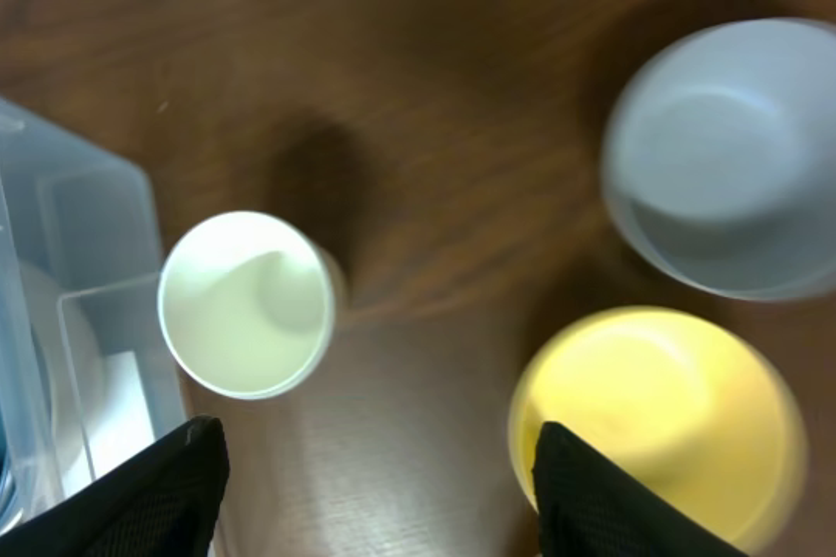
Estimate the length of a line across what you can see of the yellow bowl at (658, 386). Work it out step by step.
Actual span: about 15.6 cm
Edge pixels: (518, 389), (805, 452)
Span in pixels = sqrt((805 - 518)^2 + (452 - 389)^2) = 294 px
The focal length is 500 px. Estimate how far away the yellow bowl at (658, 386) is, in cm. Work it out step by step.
Depth = focal length * actual span / span in pixels = 500 * 15.6 / 294 = 26.5 cm
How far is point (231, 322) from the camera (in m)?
0.263
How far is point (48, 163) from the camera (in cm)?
31.2
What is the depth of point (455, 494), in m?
0.284
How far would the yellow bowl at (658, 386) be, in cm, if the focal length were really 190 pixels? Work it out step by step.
Depth = focal length * actual span / span in pixels = 190 * 15.6 / 294 = 10.1 cm
